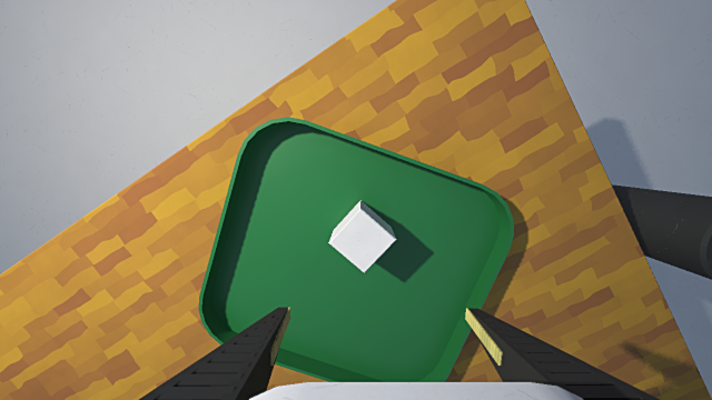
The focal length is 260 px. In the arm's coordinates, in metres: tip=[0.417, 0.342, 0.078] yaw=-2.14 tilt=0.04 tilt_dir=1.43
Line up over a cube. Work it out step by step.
Cube: at (362, 237)
Going straight down, the gripper lands at: (369, 229)
Error right in the picture ~ -0.007 m
Error up in the picture ~ -0.008 m
Picture right, in the arm's axes = (cos(yaw), sin(yaw)) = (cos(-2.14), sin(-2.14)) = (-0.539, -0.842)
Picture up, in the arm's axes = (-sin(yaw), cos(yaw)) = (0.842, -0.539)
Move = error right * picture right + error up * picture up = -0.007 * (-0.539, -0.842) + (-0.008) * (0.842, -0.539) = (-0.003, 0.010) m
Target = tip + move = (0.417, 0.342) + (-0.003, 0.010) = (0.414, 0.352) m
Length of the move = sqrt((-0.003)**2 + 0.010**2) = 0.010 m
Lined up to begin with (within 0.02 m)? 0.010 < 0.02, so yes
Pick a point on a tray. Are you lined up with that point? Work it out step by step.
Tray: at (325, 289)
Going straight down, the gripper lands at: (369, 229)
Error right in the picture ~ -0.048 m
Error up in the picture ~ -0.086 m
Picture right, in the arm's axes = (cos(yaw), sin(yaw)) = (cos(-2.14), sin(-2.14)) = (-0.539, -0.842)
Picture up, in the arm's axes = (-sin(yaw), cos(yaw)) = (0.842, -0.539)
Move = error right * picture right + error up * picture up = -0.048 * (-0.539, -0.842) + (-0.086) * (0.842, -0.539) = (-0.047, 0.087) m
Target = tip + move = (0.417, 0.342) + (-0.047, 0.087) = (0.370, 0.429) m
Length of the move = sqrt((-0.047)**2 + 0.087**2) = 0.099 m
Lined up (within 0.02 m)? 0.099 >= 0.02, so no
